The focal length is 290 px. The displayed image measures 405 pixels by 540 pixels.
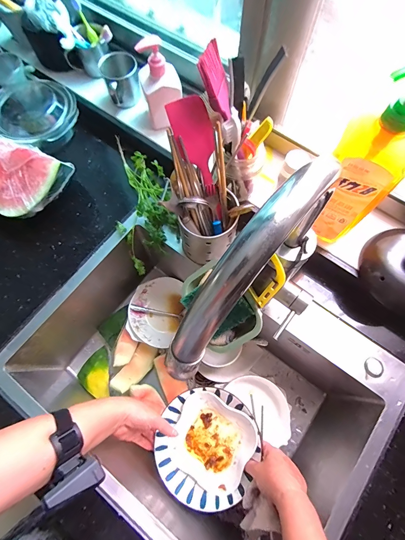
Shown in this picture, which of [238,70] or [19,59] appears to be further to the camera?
[19,59]

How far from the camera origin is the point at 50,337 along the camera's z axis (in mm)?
568

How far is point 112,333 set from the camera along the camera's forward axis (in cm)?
68.8

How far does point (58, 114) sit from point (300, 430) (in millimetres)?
855

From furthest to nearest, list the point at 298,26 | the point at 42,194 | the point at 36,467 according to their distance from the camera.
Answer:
the point at 42,194 → the point at 298,26 → the point at 36,467

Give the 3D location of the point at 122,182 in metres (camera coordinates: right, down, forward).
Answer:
(-0.170, -0.187, 0.611)

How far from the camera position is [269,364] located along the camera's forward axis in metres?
0.696

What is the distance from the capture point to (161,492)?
0.518m

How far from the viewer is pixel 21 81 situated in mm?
629

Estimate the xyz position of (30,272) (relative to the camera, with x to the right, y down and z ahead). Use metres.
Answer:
(-0.324, 0.004, 0.541)

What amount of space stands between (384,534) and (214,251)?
48.5 cm

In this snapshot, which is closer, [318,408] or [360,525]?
[360,525]

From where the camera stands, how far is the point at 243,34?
43.2cm

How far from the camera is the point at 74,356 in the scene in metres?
0.690

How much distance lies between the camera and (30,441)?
1.116 ft

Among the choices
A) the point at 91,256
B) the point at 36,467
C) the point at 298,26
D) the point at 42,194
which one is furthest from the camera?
the point at 91,256

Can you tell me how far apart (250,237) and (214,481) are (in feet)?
1.760

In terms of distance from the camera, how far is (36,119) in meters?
0.615

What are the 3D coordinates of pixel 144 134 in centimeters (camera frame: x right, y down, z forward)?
(-12.4, -28.9, 61.2)

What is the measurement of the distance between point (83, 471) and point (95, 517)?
0.407ft

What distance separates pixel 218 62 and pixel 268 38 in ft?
0.496

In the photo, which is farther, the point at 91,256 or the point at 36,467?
the point at 91,256

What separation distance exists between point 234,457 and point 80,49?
0.865m
